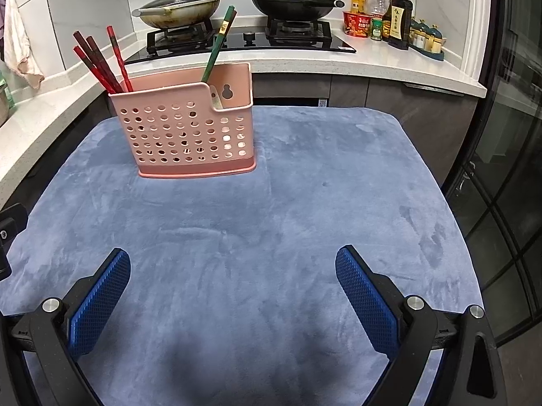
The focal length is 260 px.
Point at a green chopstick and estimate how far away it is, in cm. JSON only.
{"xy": [231, 12], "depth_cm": 25.7}
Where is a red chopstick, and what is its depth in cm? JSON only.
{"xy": [103, 81], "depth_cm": 28.1}
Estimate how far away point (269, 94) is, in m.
0.690
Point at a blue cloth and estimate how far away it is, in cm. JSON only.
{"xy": [233, 331], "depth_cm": 21.5}
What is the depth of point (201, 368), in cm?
18.8
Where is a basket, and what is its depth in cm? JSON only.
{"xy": [178, 136], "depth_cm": 32.9}
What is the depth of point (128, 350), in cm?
20.0
